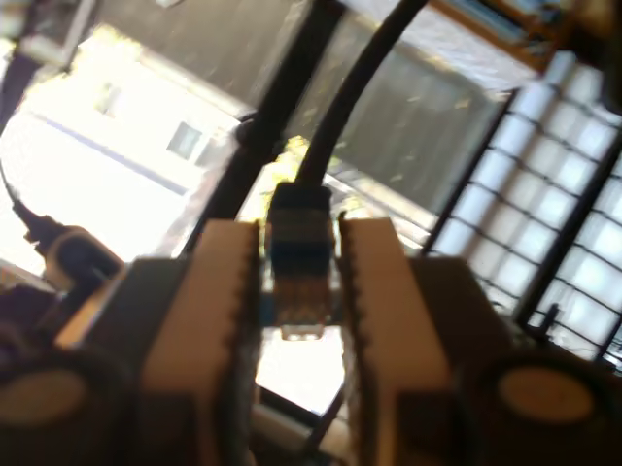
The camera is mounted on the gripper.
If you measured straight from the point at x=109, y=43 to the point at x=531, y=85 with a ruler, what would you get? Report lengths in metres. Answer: about 1.80 m
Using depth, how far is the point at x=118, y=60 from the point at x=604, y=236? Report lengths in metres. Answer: about 2.18 m
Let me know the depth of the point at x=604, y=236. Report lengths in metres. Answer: about 2.37 m
